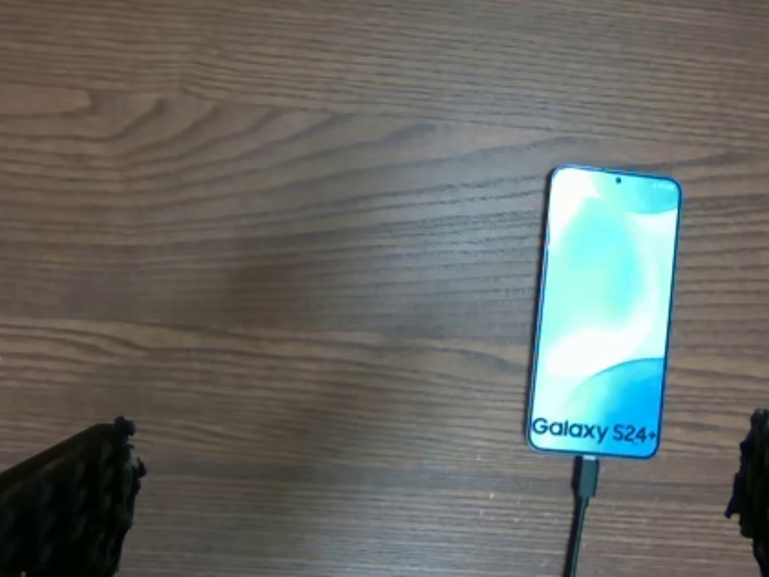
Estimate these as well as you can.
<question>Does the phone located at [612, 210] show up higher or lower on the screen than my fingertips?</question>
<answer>In the image, the phone located at [612, 210] appears higher than the fingertips.</answer>
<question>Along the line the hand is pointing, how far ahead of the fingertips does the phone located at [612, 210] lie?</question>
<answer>Close to 23.4 cm.</answer>
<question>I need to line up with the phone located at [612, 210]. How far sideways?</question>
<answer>About 10.8 cm to the right.</answer>
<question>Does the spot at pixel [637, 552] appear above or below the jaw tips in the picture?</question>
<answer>The spot at pixel [637, 552] appears below the jaw tips in the picture.</answer>
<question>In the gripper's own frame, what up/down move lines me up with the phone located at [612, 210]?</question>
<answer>Move the gripper 5.3 cm down.</answer>
